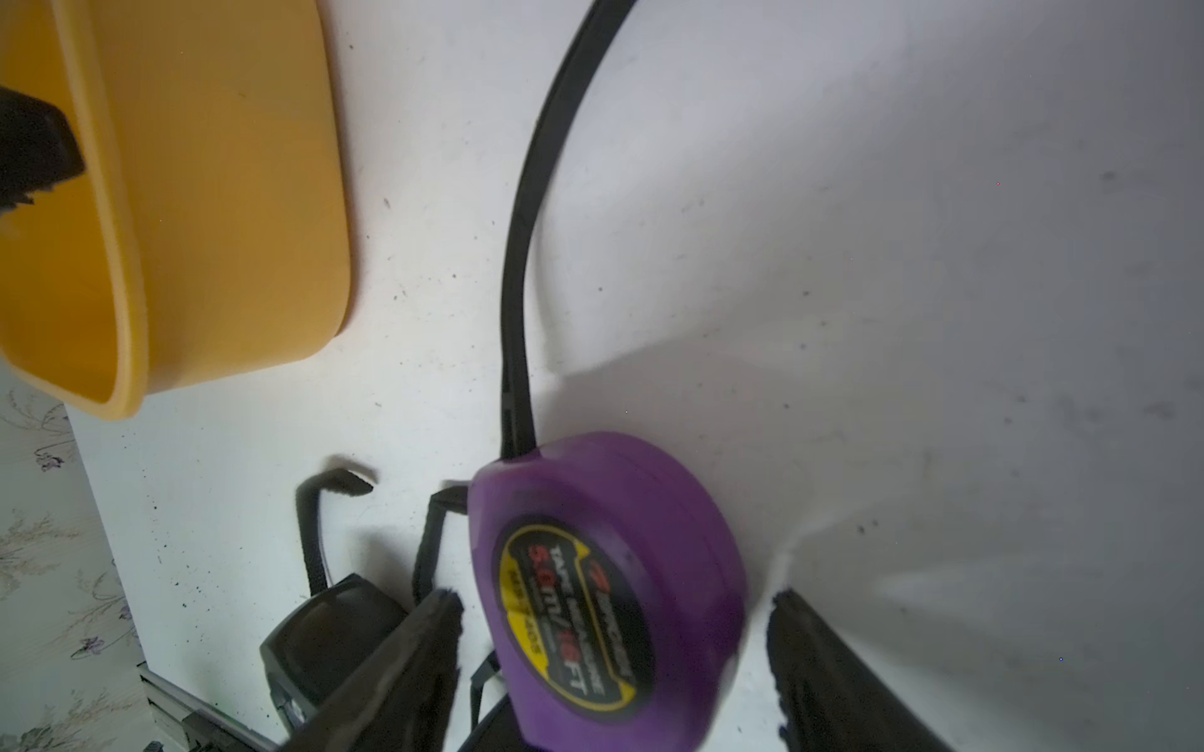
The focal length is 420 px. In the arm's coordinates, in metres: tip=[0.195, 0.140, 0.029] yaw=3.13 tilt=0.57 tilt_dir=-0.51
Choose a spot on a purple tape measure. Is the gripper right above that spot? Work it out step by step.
Purple tape measure: at (586, 515)
Spot straight below the gripper: (608, 614)
Offset right in the image: about -0.001 m
Offset up in the image: about 0.026 m
Image right, in the arm's axes = (cos(yaw), sin(yaw)) = (cos(3.13), sin(3.13)) = (-1.000, 0.012)
Image up, in the arm's axes = (-sin(yaw), cos(yaw)) = (-0.012, -1.000)
Move = offset right * image right + offset up * image up = -0.001 * (-1.000, 0.012) + 0.026 * (-0.012, -1.000) = (0.001, -0.026) m
Goal = tip + move = (0.195, 0.140) + (0.001, -0.026) = (0.196, 0.114) m
Distance to move = sqrt(0.001^2 + (-0.026)^2) = 0.026 m
Lined up (within 0.02 m)? 0.026 >= 0.02, so no
